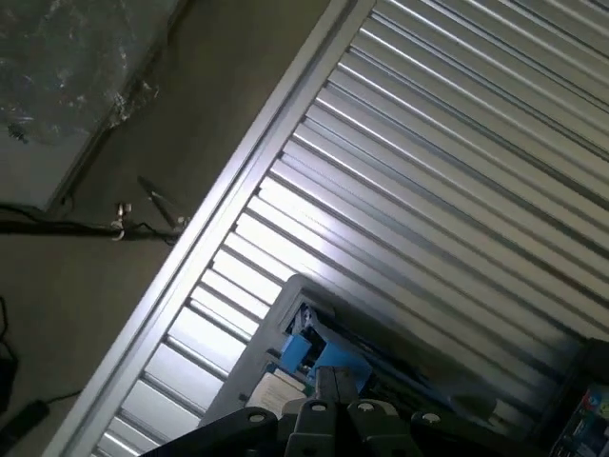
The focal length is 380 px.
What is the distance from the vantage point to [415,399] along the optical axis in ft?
0.616

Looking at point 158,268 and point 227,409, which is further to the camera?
point 158,268

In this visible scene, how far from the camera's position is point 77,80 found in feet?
3.352

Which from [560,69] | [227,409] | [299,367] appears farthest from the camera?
[560,69]

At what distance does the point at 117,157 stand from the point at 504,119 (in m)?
1.160

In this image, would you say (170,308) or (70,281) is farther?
(70,281)

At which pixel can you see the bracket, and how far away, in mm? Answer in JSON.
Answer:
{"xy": [304, 350], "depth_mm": 176}

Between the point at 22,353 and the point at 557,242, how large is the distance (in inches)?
56.89

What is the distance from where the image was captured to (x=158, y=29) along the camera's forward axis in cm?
107.0

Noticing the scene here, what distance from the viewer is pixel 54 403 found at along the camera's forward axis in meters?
1.159

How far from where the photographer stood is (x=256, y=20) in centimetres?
121.0

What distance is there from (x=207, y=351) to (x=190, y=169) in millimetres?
932

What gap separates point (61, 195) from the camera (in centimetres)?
110.8

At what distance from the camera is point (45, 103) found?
102.0 cm

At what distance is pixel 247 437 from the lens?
0.312 ft

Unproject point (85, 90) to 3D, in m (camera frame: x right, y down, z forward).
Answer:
(-0.609, -0.395, 1.032)

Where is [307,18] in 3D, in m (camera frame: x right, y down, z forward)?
(0.013, -0.695, 1.205)

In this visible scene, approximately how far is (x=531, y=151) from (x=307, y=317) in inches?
10.48
